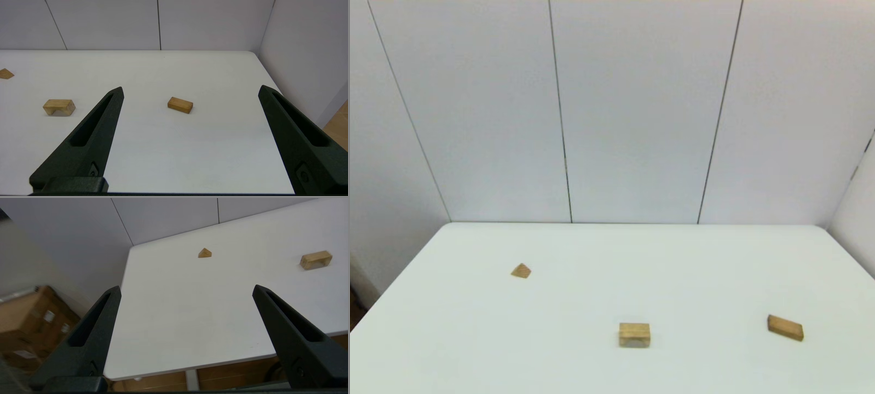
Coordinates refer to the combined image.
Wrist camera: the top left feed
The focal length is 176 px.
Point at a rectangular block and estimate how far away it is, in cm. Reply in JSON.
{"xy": [180, 104], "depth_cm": 43.8}
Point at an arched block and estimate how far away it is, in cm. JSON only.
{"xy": [58, 106], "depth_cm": 41.5}
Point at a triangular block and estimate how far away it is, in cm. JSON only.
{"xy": [6, 73], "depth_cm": 58.2}
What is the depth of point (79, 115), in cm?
43.5
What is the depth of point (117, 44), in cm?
69.0
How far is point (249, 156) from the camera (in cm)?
33.9
